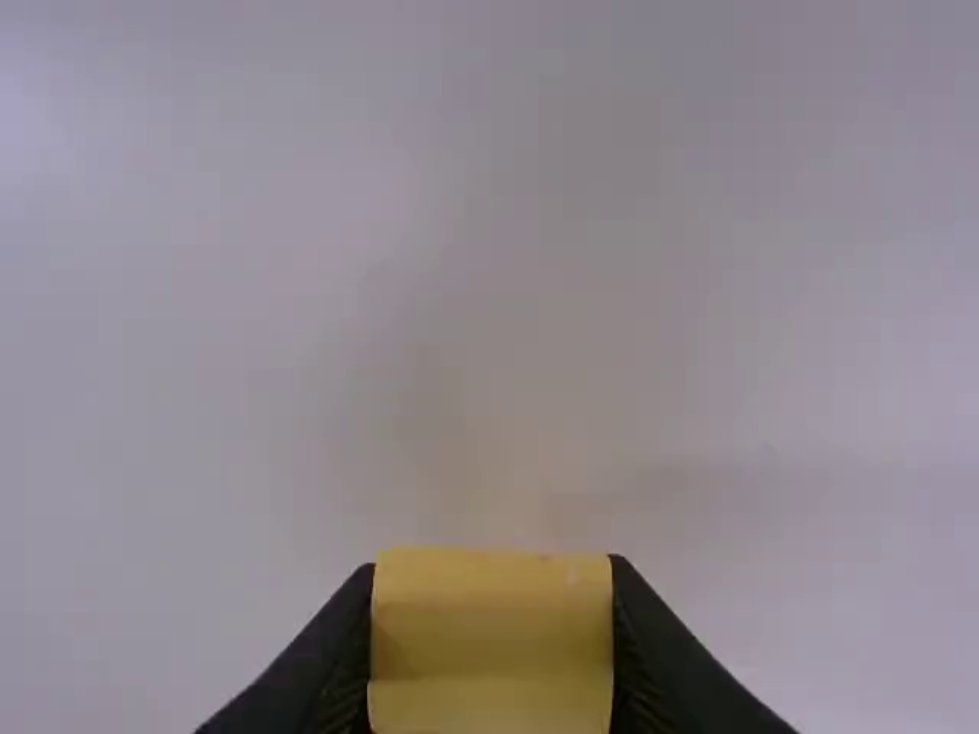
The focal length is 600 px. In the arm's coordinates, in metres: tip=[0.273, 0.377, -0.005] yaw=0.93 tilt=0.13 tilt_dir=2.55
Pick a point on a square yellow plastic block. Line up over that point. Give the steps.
Square yellow plastic block: pixel (491, 643)
Where the gripper would land: (495, 593)
Gap right in the image: about -0.001 m
Gap up in the image: about 0.004 m
Image right, in the arm's axes = (cos(yaw), sin(yaw)) = (cos(0.93), sin(0.93)) = (0.598, 0.802)
Image up, in the arm's axes = (-sin(yaw), cos(yaw)) = (-0.802, 0.598)
Move = gap right * image right + gap up * image up = -0.001 * (0.598, 0.802) + 0.004 * (-0.802, 0.598) = (-0.004, 0.002) m
New position = tip + move = (0.273, 0.377) + (-0.004, 0.002) = (0.269, 0.379) m
Length of the move = sqrt((-0.004)^2 + 0.002^2) = 0.004 m
Already lined up (within 0.02 m)? 0.004 < 0.02, so yes
